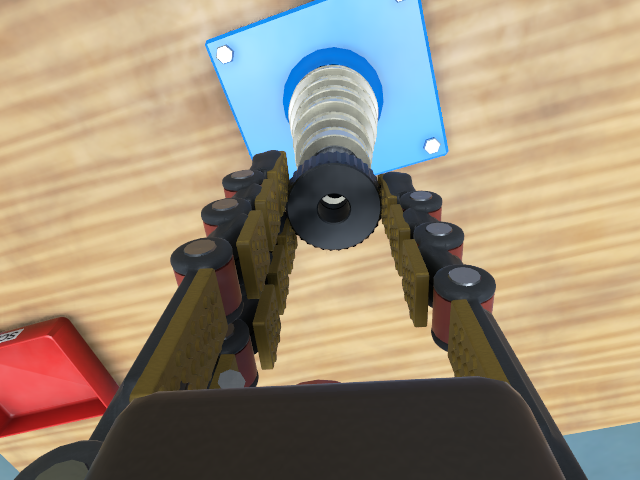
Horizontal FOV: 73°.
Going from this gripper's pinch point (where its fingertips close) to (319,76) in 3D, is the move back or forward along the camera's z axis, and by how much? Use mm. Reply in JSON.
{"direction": "forward", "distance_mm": 137}

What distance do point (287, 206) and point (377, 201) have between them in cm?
3.6

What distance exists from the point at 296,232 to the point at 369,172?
0.039 m

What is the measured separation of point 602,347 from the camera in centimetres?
50.4

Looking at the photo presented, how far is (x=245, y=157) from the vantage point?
403 mm

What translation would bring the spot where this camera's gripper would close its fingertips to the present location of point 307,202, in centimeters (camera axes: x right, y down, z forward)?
(-1.1, -0.6, 0.5)

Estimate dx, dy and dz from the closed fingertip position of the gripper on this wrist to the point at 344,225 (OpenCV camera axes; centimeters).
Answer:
(0.4, 0.3, 1.0)

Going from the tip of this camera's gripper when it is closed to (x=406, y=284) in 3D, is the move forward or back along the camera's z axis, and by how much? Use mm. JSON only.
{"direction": "back", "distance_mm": 42}

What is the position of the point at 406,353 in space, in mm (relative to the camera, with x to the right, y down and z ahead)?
(102, 134, 515)

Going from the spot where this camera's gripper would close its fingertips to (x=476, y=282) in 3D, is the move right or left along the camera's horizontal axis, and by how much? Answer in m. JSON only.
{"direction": "right", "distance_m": 0.032}

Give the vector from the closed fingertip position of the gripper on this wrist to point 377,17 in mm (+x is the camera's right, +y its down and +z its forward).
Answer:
(38, -162, 164)

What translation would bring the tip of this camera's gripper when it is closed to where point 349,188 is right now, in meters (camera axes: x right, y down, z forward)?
(0.006, -0.011, 0.002)

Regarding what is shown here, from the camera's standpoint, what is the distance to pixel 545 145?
0.392 meters

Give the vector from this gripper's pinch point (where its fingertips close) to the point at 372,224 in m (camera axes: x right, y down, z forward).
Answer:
(0.015, 0.002, 0.009)

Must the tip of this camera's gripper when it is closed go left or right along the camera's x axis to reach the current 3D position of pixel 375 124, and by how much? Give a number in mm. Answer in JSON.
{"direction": "right", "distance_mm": 29}

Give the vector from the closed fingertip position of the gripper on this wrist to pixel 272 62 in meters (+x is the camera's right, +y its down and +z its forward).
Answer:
(-0.044, -0.134, 0.181)

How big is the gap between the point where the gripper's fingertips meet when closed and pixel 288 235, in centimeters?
2.0

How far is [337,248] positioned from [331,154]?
0.128 feet

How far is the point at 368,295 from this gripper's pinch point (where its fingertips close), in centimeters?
31.8

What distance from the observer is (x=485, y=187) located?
41.2 centimetres
